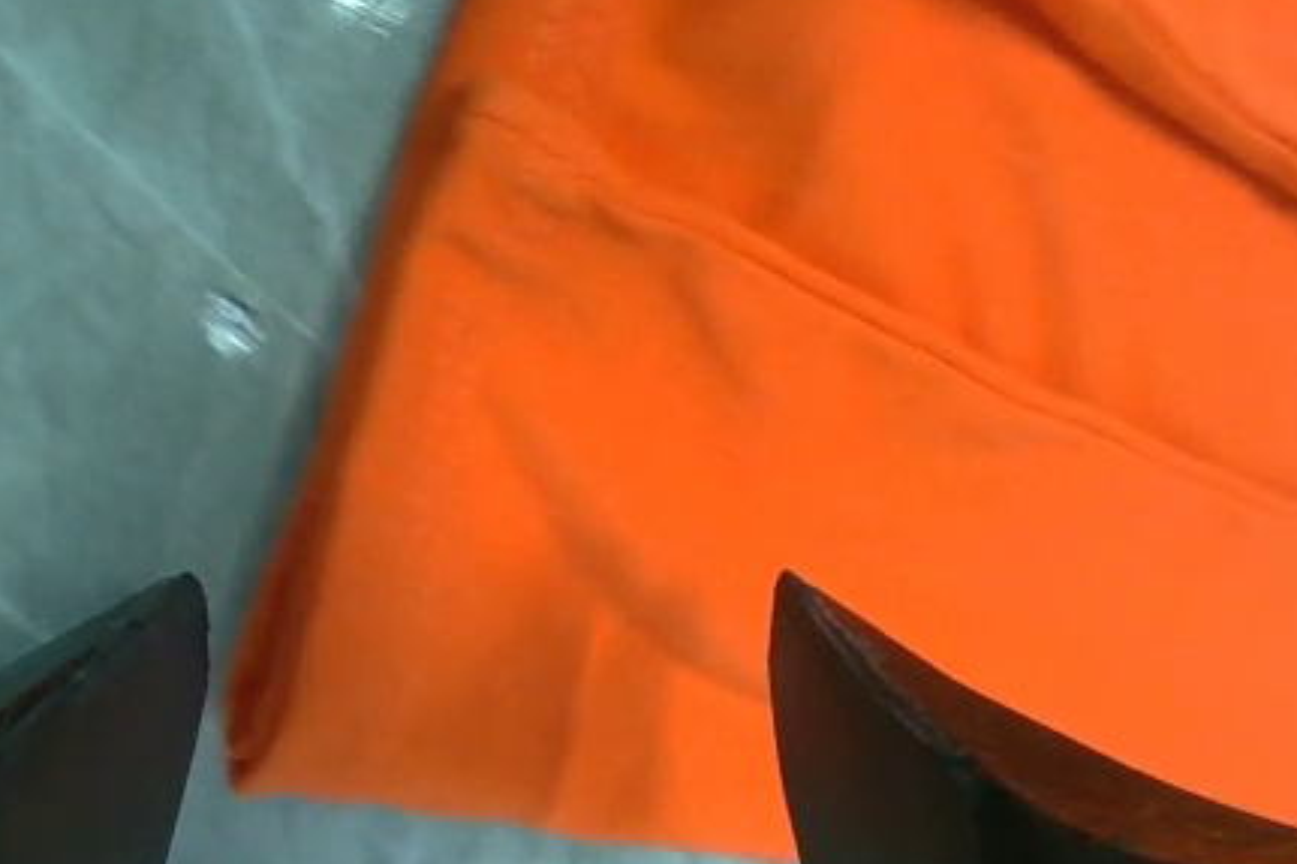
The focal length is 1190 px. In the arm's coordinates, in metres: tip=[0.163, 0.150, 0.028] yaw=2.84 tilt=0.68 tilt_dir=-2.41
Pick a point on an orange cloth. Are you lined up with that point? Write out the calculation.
Orange cloth: at (931, 197)
Spot straight below the gripper: (436, 557)
Offset right in the image ≈ 0.082 m
Offset up in the image ≈ 0.046 m
Image right, in the arm's axes = (cos(yaw), sin(yaw)) = (cos(2.84), sin(2.84)) = (-0.955, 0.297)
Image up, in the arm's axes = (-sin(yaw), cos(yaw)) = (-0.297, -0.955)
Move = offset right × image right + offset up × image up = 0.082 × (-0.955, 0.297) + 0.046 × (-0.297, -0.955) = (-0.092, -0.020) m
New position = tip + move = (0.163, 0.150) + (-0.092, -0.020) = (0.071, 0.130) m
Length of the move = √((-0.092)² + (-0.020)²) = 0.094 m
Lined up (within 0.02 m)? 0.094 ≥ 0.02, so no
